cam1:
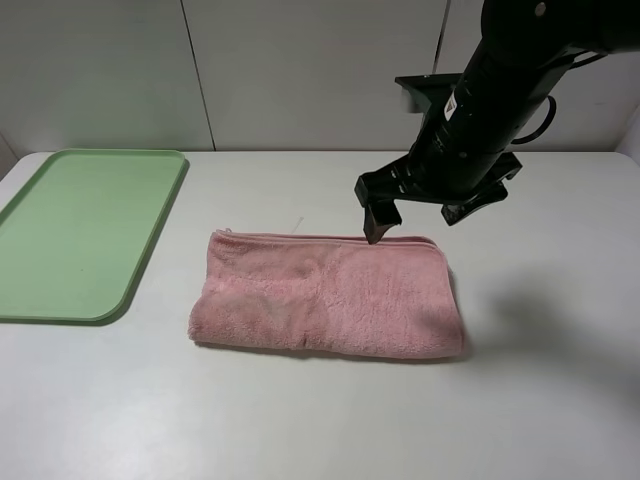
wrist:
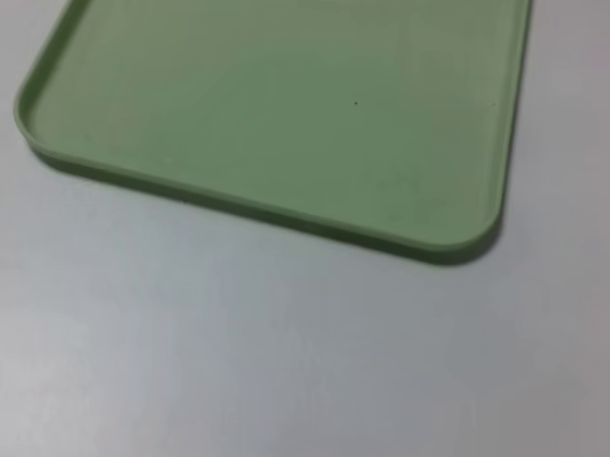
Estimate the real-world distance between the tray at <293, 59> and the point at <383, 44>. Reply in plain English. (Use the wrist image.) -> Straight line: 2.2 inches.
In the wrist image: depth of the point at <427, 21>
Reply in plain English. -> Maybe 19.1 inches.
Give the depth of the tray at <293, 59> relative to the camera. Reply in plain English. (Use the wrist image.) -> It's roughly 18.3 inches from the lens.
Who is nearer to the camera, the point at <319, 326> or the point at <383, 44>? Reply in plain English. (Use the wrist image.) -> That would be the point at <319, 326>.
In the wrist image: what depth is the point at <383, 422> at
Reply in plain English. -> That's 14.3 inches.
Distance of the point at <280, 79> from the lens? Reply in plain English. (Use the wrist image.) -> Looks like 18.0 inches.
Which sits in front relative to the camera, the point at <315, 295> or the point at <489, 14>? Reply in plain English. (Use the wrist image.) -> It looks like the point at <315, 295> is nearer.
